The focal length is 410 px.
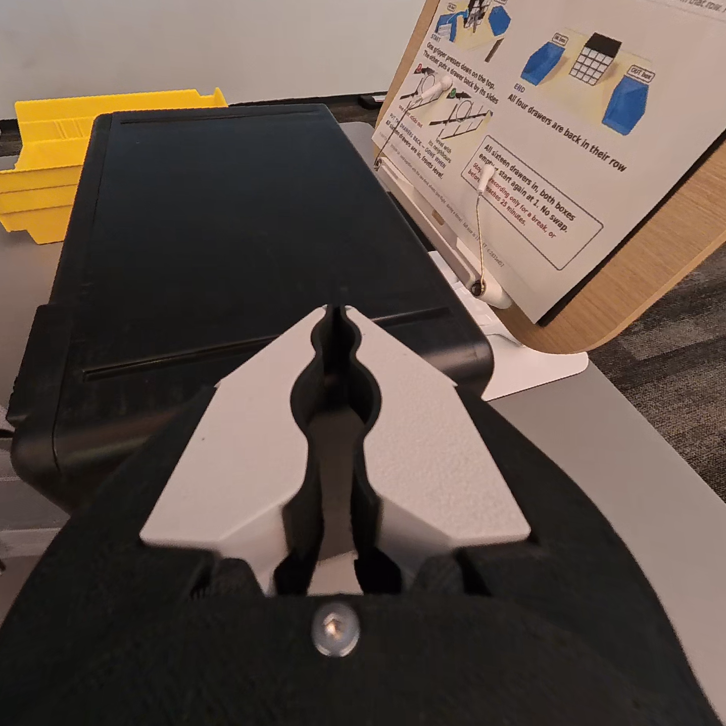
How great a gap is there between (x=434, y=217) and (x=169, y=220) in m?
0.233

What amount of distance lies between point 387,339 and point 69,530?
81 millimetres

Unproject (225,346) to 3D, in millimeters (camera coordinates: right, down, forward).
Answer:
(-50, -7, 142)

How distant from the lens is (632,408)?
16.22 inches

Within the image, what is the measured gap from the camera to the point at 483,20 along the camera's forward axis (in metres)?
0.305

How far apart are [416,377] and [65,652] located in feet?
0.255

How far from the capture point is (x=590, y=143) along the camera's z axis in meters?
0.241

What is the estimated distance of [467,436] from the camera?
0.085m

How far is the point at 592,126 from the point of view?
0.240 meters

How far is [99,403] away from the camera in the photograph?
0.123 metres

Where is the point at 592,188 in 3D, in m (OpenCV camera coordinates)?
(0.132, -0.103, 0.241)

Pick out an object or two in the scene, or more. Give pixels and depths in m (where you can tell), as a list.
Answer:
- instruction sheet (591, 80): 0.239 m
- grey table (697, 542): 0.337 m
- yellow bin (56, 159)

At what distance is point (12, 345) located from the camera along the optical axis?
390 mm

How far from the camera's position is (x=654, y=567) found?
322 millimetres

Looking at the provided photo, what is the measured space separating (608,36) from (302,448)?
294 millimetres
